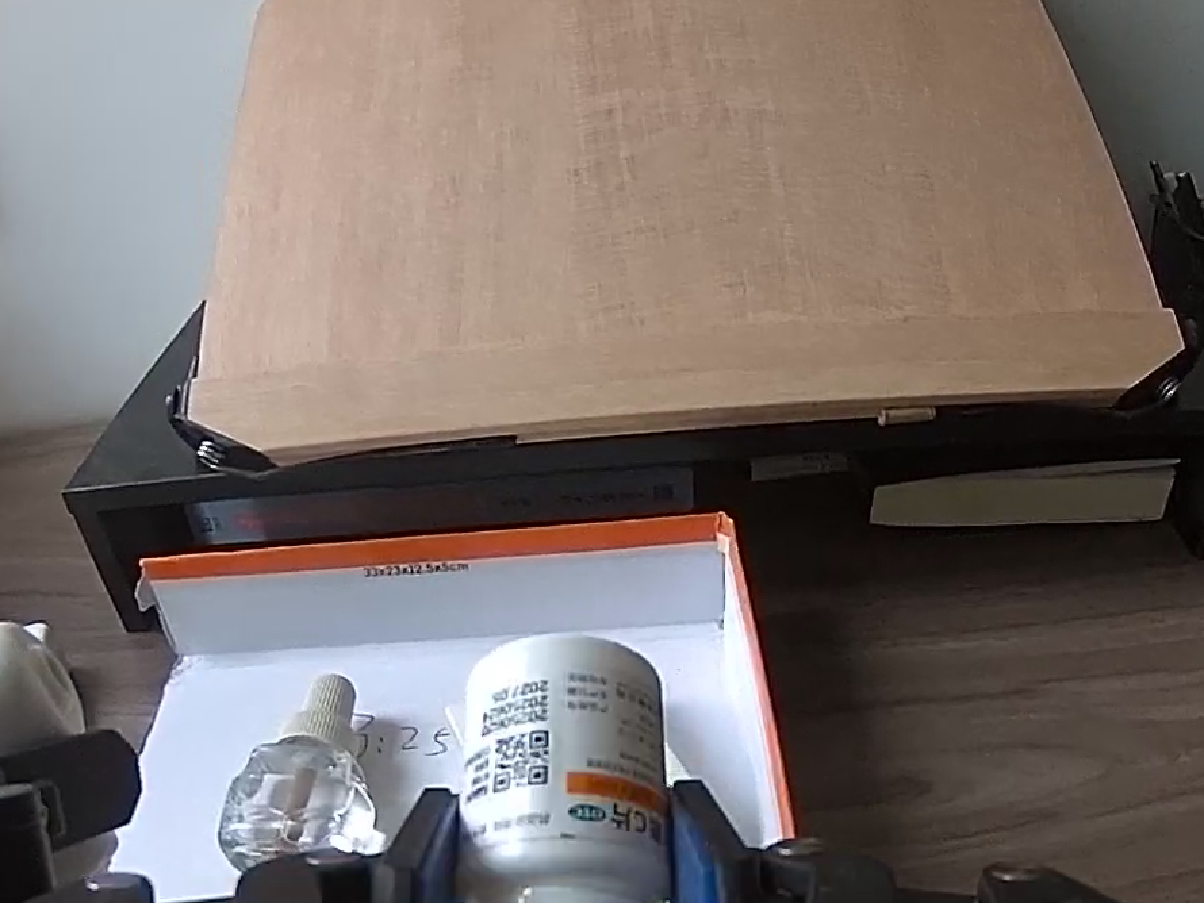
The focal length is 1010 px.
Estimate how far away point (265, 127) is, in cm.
41.2
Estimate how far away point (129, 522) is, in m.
0.383
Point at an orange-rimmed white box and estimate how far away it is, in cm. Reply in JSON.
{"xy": [402, 618], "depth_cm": 37.9}
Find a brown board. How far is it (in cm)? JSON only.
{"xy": [687, 179], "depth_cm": 37.7}
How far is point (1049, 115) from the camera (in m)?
0.371
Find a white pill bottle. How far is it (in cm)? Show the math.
Location: (560, 794)
Opposite edges: (463, 834), (666, 834)
Apparent size = 666 - 463 = 203 px
Physical size ≈ 2.6 cm
Distance = focal length · physical size / apparent size = 1010 · 2.6 / 203 = 12.9 cm
